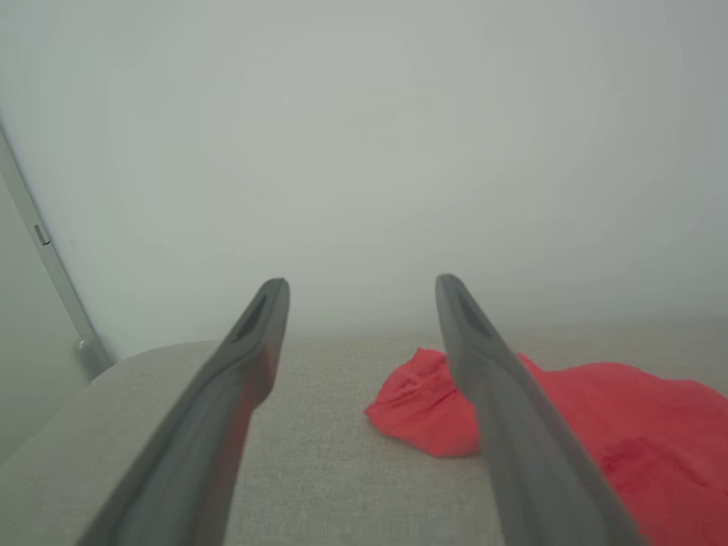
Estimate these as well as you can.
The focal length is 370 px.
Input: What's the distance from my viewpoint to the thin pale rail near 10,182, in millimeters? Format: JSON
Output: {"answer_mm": 606}
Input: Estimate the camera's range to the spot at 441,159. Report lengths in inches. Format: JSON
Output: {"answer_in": 21.0}
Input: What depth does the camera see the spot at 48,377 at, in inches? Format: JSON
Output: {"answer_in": 26.4}
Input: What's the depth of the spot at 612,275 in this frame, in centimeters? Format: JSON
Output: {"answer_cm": 57.7}
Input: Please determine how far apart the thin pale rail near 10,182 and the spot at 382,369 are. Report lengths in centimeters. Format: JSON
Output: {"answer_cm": 69.1}
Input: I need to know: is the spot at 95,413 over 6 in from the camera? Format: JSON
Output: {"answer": true}
